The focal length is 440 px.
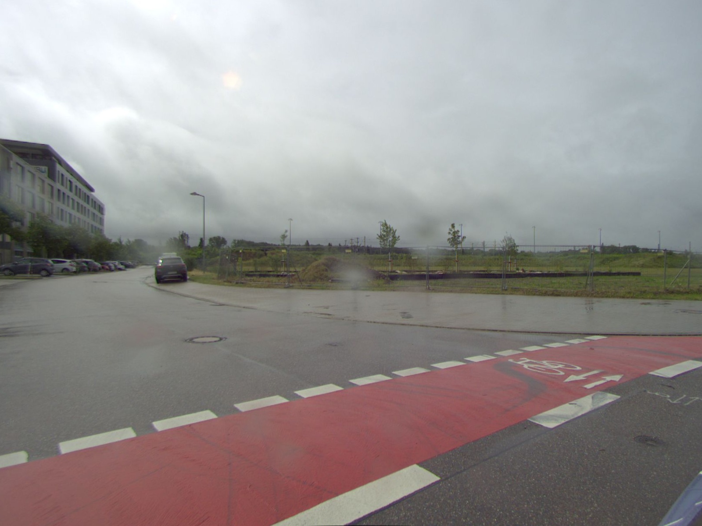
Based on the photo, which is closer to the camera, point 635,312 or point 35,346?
point 35,346

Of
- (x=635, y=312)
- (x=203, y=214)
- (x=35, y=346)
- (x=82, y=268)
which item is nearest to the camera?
(x=35, y=346)

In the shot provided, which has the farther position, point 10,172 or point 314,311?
point 10,172

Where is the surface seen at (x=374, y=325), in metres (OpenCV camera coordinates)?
(0.54, 1.38, 9.98)

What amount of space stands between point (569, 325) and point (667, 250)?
12.0 metres

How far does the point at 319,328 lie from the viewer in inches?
382

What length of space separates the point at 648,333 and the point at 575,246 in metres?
10.00

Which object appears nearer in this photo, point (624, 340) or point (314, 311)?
point (624, 340)

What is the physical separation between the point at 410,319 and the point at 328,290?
9287mm

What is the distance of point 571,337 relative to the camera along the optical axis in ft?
27.4

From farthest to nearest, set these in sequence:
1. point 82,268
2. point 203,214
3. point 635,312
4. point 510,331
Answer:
point 82,268 → point 203,214 → point 635,312 → point 510,331

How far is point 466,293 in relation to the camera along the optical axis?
18.0 m

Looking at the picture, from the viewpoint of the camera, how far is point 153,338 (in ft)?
26.1

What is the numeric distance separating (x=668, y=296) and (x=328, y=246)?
1415cm

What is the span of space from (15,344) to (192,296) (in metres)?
11.7

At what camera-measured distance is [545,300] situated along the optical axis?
15023 mm

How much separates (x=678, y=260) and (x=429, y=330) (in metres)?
16.1

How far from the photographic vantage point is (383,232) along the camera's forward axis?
5154cm

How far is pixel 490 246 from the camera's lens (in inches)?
762

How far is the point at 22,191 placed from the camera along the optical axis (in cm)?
6825

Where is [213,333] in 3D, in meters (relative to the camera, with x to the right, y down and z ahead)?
(-2.64, 1.31, 8.48)

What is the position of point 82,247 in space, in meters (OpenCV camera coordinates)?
(-31.73, -1.86, 52.42)

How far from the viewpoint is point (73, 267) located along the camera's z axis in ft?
139
